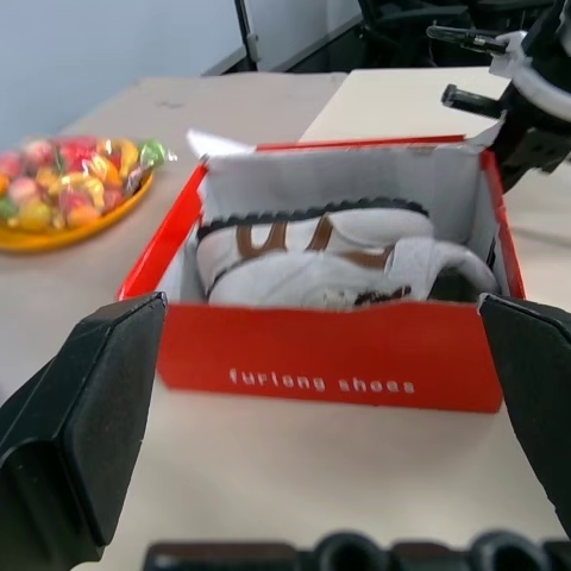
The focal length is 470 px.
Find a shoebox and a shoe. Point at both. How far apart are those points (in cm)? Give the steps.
Shoebox: at (397, 353), depth: about 22.9 cm
Shoe: at (321, 280), depth: about 25.0 cm
Offset across the image: about 5.1 cm
Depth offset = 25.0 - 22.9 = 2.1 cm
Straight-line distance = sqrt(offset across the image^2 + depth offset^2) = sqrt(5.1^2 + 2.1^2) = 5.5 cm
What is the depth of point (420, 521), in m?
0.214
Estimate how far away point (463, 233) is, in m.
0.331
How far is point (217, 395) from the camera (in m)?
0.286
